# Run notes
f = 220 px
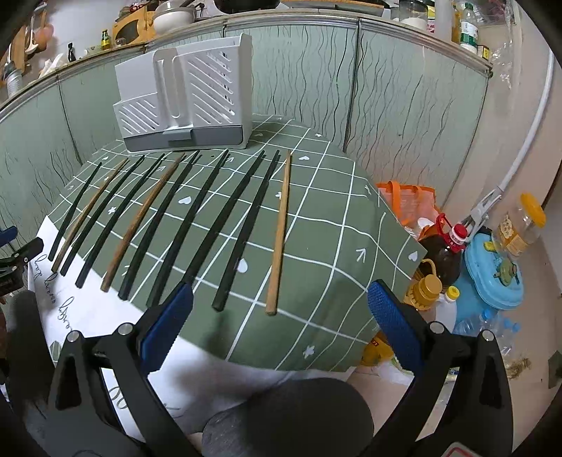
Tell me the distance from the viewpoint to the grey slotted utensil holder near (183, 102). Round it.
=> Roughly 0.26 metres
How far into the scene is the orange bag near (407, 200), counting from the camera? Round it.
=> Roughly 0.57 metres
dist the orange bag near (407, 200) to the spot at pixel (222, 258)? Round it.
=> Roughly 0.60 metres
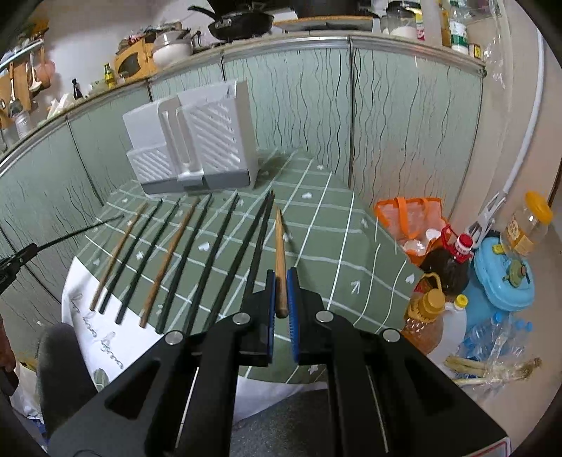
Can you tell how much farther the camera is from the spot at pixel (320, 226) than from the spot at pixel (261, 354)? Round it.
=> Roughly 0.22 metres
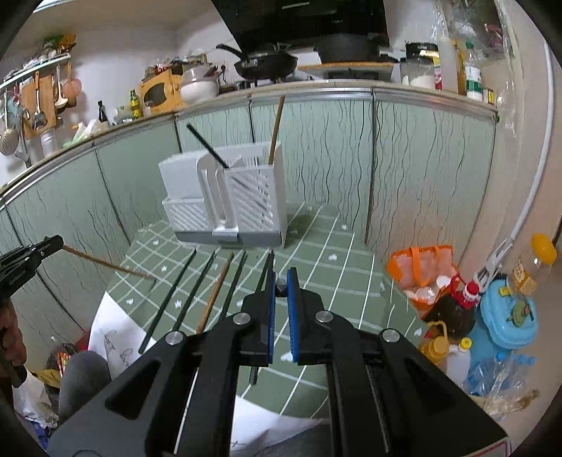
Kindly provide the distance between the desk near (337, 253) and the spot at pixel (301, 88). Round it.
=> Roughly 0.55 metres
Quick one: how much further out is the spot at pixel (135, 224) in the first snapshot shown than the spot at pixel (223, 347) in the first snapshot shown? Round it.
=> Roughly 0.07 metres
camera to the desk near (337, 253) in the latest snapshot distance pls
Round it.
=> Roughly 0.38 metres
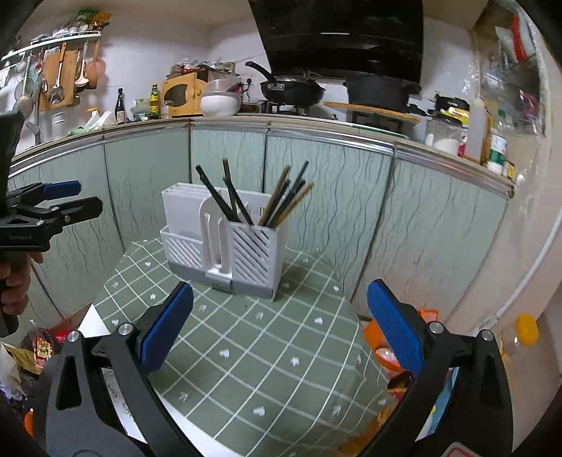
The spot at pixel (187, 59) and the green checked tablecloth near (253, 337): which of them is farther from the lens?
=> The spot at pixel (187, 59)
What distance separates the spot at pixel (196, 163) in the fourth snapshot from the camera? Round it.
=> Roughly 0.98 metres
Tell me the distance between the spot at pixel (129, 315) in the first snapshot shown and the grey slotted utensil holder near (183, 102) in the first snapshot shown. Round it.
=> Roughly 0.29 metres
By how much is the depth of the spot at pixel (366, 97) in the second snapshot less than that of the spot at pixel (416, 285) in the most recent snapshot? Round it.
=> 0.11 metres
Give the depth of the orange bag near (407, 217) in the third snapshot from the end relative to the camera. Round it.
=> Roughly 0.55 metres
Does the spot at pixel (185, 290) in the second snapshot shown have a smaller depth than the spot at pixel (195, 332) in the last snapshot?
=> Yes
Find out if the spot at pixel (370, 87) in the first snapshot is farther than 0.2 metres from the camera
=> Yes
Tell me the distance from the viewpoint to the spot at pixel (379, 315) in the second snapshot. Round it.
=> Roughly 0.23 metres
